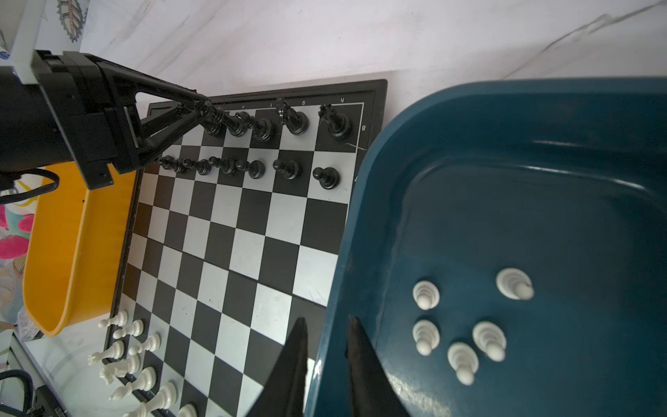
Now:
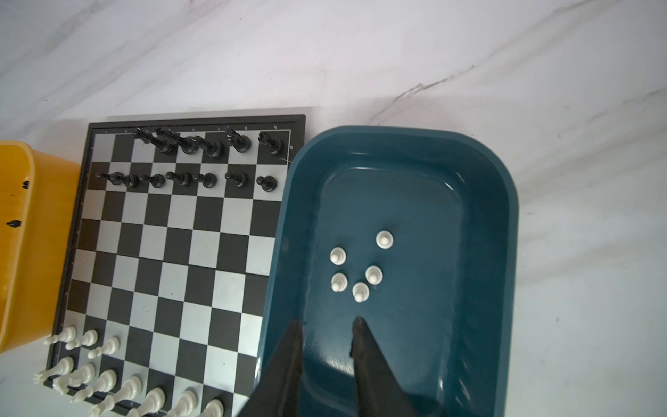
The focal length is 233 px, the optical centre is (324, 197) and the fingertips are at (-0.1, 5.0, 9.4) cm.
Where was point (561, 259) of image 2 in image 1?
out of view
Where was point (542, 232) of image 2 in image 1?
out of view
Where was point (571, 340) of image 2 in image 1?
out of view
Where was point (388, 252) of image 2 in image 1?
[521, 307]
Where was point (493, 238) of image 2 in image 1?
out of view
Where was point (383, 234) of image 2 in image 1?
[513, 275]
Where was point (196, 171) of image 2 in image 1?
[243, 157]
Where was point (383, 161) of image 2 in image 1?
[521, 150]
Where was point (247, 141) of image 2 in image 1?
[304, 119]
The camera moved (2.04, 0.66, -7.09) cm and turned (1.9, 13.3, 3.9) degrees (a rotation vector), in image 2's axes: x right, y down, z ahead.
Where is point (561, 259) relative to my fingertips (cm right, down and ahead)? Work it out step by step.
Match in image 1: out of view, so can't triangulate
Depth by eye ≈ 19.4 cm
Right of the camera ≈ 19.7 cm
Down from the camera ≈ 4.8 cm
Offset = (right, down, depth) − fingertips = (19.7, 4.8, 19.4) − (-0.1, 5.0, 9.4) = (19.8, -0.2, 10.0) cm
Between the fingers? no
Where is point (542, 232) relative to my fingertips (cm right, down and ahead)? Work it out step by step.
Match in image 1: out of view, so can't triangulate
Depth by eye ≈ 19.9 cm
Right of the camera ≈ 18.7 cm
Down from the camera ≈ 2.8 cm
Offset = (right, down, depth) − fingertips = (18.7, 2.8, 19.9) − (-0.1, 5.0, 9.4) = (18.8, -2.2, 10.5) cm
Between the fingers? no
